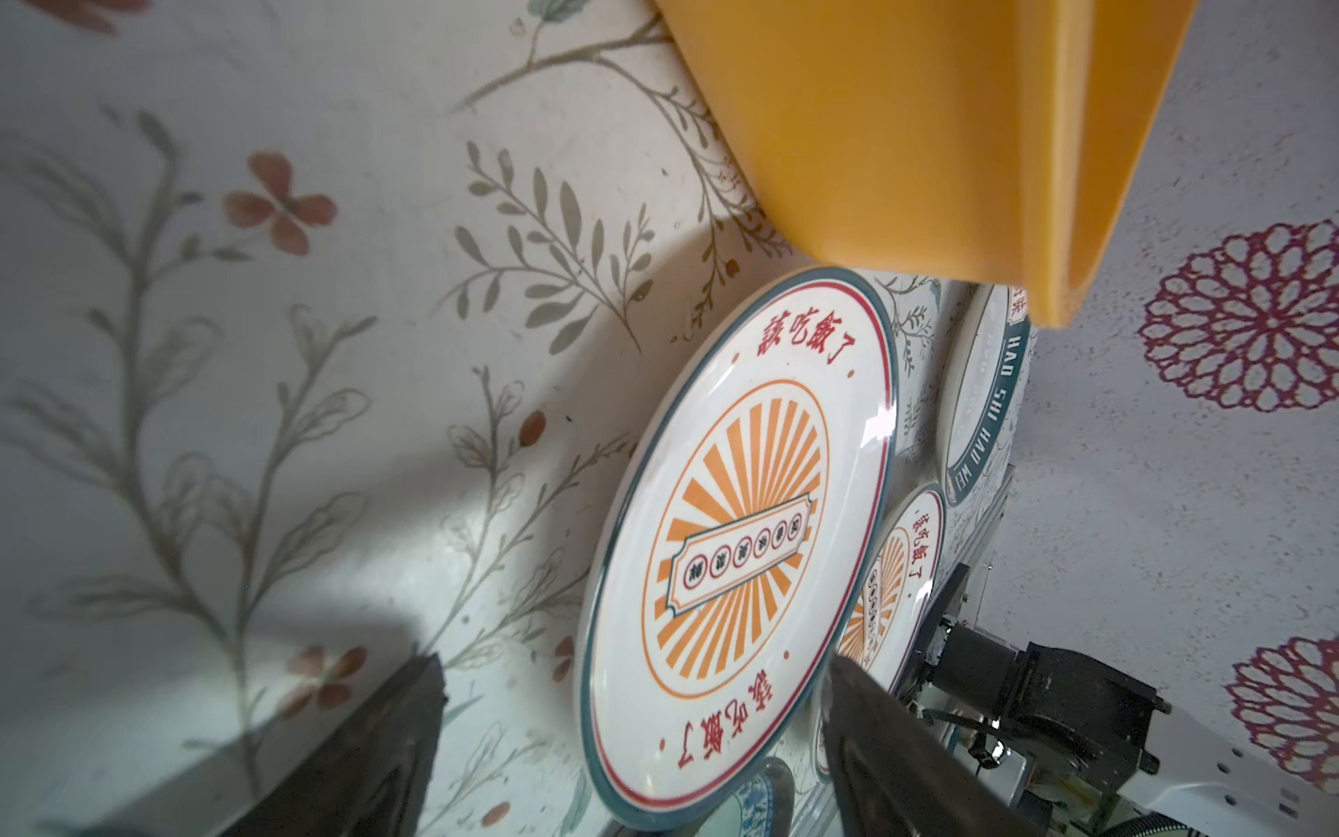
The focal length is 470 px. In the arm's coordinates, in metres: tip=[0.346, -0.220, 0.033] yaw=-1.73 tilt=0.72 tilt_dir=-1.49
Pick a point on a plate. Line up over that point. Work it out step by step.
Plate: at (741, 530)
Going straight down, the gripper lands at: (541, 600)
Error right in the picture: about 0.073 m
Error up in the picture: about -0.006 m (measured in the arm's xy plane; from this camera angle, the point appears above the landing spot)
Picture right, in the arm's axes = (cos(yaw), sin(yaw)) = (cos(-1.73), sin(-1.73)) = (-0.159, -0.987)
Picture up, in the arm's axes = (-sin(yaw), cos(yaw)) = (0.987, -0.159)
Move = error right * picture right + error up * picture up = 0.073 * (-0.159, -0.987) + (-0.006) * (0.987, -0.159) = (-0.018, -0.071) m
Target = tip + move = (0.346, -0.220) + (-0.018, -0.071) = (0.328, -0.291) m
Distance to move = sqrt((-0.018)^2 + (-0.071)^2) = 0.073 m
Lined up before moving (within 0.02 m)? 0.073 >= 0.02, so no
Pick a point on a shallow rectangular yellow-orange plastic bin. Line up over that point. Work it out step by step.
Shallow rectangular yellow-orange plastic bin: at (936, 132)
Going straight down, the gripper lands at: (541, 600)
Error right in the picture: about 0.040 m
Error up in the picture: about 0.094 m
Picture right, in the arm's axes = (cos(yaw), sin(yaw)) = (cos(-1.73), sin(-1.73)) = (-0.159, -0.987)
Picture up, in the arm's axes = (-sin(yaw), cos(yaw)) = (0.987, -0.159)
Move = error right * picture right + error up * picture up = 0.040 * (-0.159, -0.987) + 0.094 * (0.987, -0.159) = (0.086, -0.054) m
Target = tip + move = (0.346, -0.220) + (0.086, -0.054) = (0.432, -0.274) m
Distance to move = sqrt(0.086^2 + (-0.054)^2) = 0.102 m
Lined up before moving (within 0.02 m)? 0.102 >= 0.02, so no
